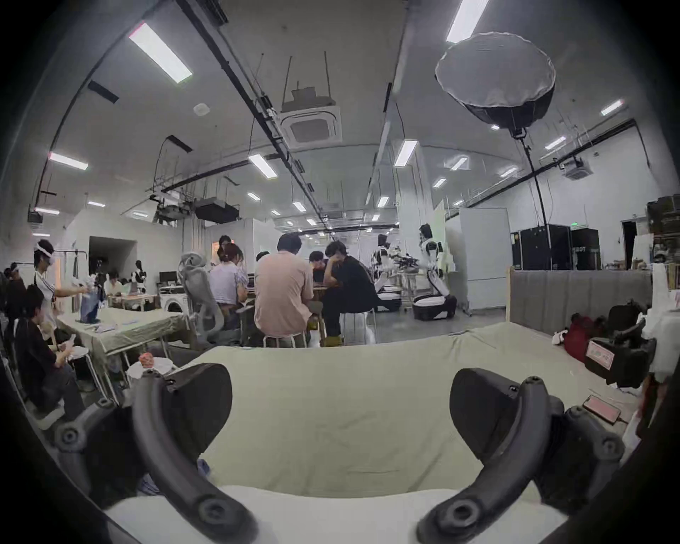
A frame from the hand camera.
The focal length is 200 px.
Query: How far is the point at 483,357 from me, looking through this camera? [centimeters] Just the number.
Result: 73.1
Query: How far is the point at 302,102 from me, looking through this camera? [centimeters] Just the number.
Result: 220.9
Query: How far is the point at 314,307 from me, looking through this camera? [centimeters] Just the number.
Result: 197.7
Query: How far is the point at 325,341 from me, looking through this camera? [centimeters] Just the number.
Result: 234.5
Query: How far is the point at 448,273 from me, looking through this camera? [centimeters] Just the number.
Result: 356.1
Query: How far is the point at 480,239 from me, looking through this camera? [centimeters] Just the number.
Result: 285.9
